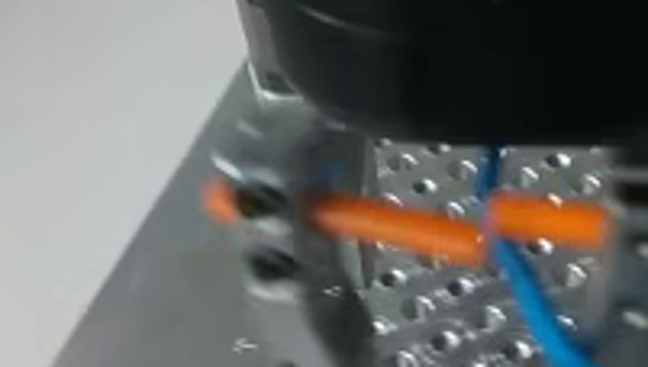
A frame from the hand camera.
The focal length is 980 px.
the surface at (114, 82) camera range	1.6 metres
depth of the surface at (66, 236)	1.4 metres
the surface at (220, 27) depth value	1.7 metres
the surface at (188, 20) camera range	1.7 metres
nearer of the surface at (217, 333) and the smooth orange bar at (401, 226)	the smooth orange bar at (401, 226)
spatial distance the smooth orange bar at (401, 226) to the surface at (114, 82)	1.6 metres
camera-to-surface at (98, 1) distance	1.8 metres
the surface at (66, 236)–the surface at (143, 94) distance	0.3 metres
